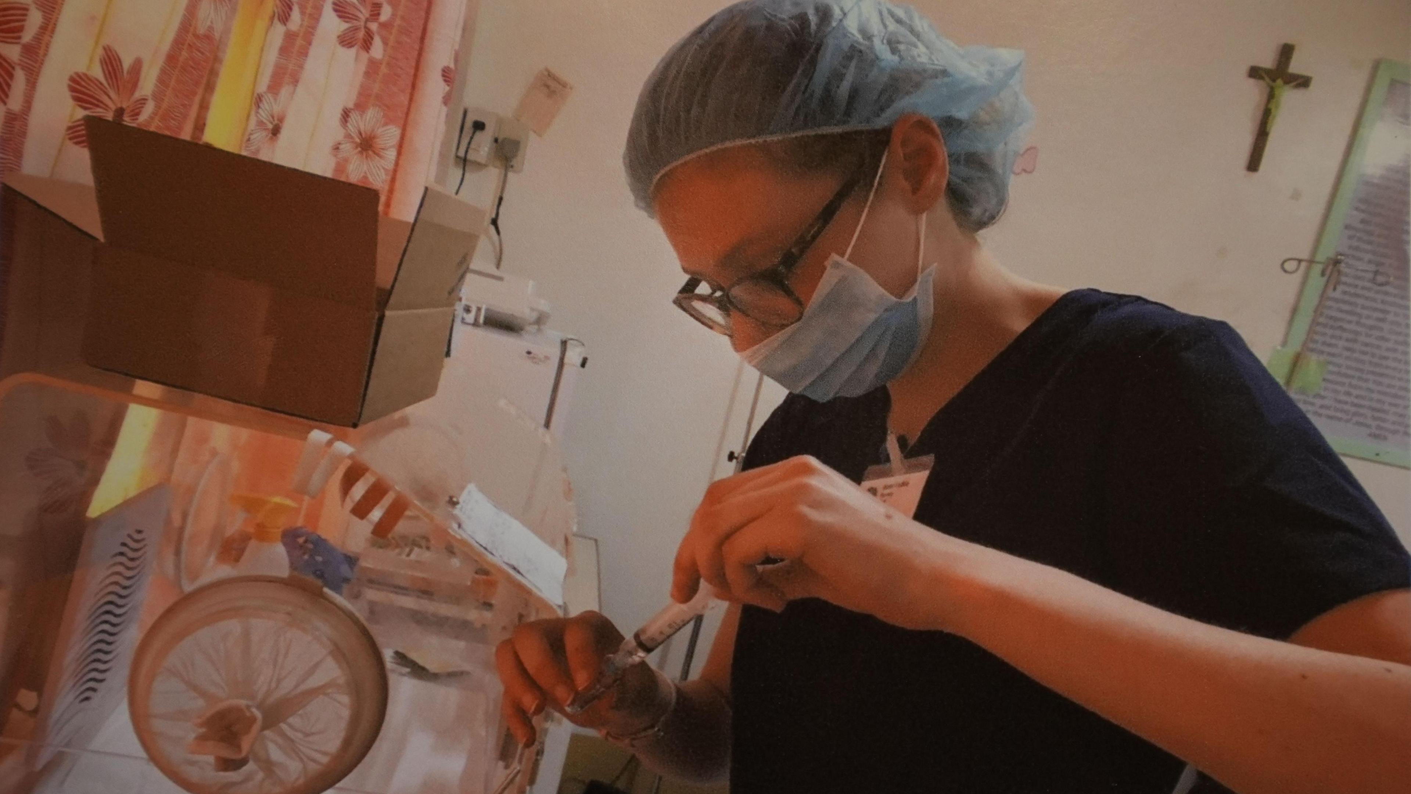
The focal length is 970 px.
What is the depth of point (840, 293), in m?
0.56
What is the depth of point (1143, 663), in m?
0.36
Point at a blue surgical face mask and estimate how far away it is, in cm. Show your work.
Pixel: (850, 328)
Edge pixels: (785, 387), (923, 246)
Span in the image = sqrt((923 - 785)^2 + (387 - 246)^2) = 197 px
Real span: about 11.9 cm
Distance = focal length * real span / span in the image = 970 * 11.9 / 197 = 58.6 cm
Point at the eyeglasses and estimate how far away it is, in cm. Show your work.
Pixel: (762, 284)
Edge pixels: (706, 326), (862, 174)
Span in the image = sqrt((862 - 706)^2 + (326 - 174)^2) = 218 px
Real span: about 13.1 cm
Distance = focal length * real span / span in the image = 970 * 13.1 / 218 = 58.3 cm
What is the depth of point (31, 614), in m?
0.54
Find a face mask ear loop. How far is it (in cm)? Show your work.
Pixel: (865, 208)
Edge pixels: (847, 257), (885, 153)
Span in the image = sqrt((885 - 847)^2 + (257 - 153)^2) = 111 px
Real span: about 6.4 cm
Distance = focal length * real span / span in the image = 970 * 6.4 / 111 = 55.9 cm
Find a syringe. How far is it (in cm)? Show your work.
Pixel: (642, 646)
Edge pixels: (566, 711), (710, 586)
Span in the image = sqrt((710 - 566)^2 + (711 - 586)^2) = 191 px
Real span: about 10.3 cm
Distance = focal length * real span / span in the image = 970 * 10.3 / 191 = 52.3 cm
